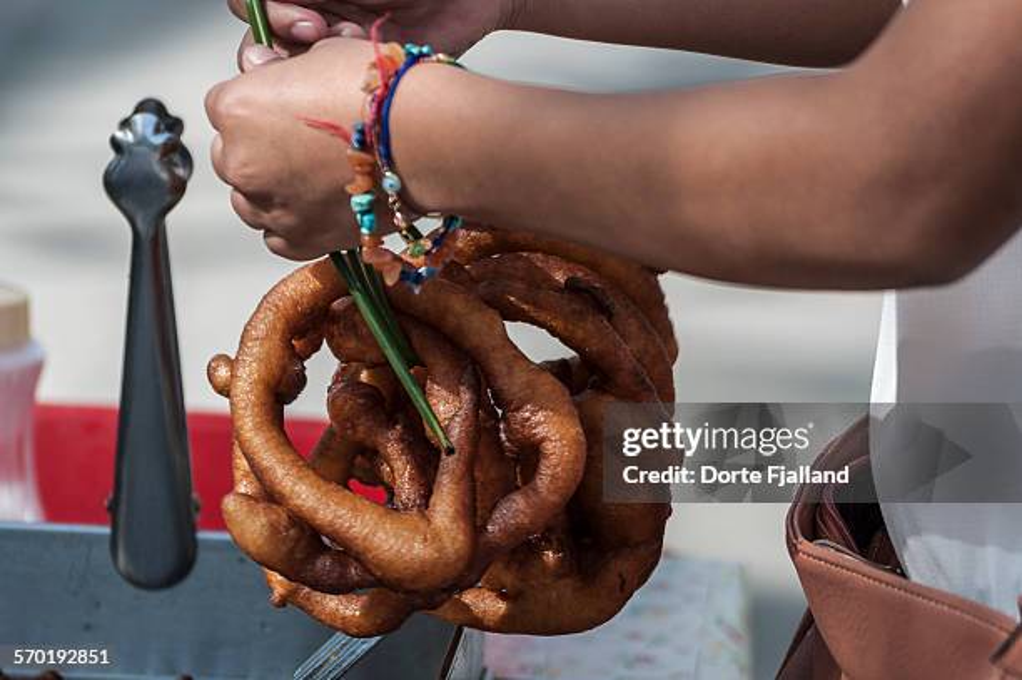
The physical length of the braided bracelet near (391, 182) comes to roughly 82 mm.
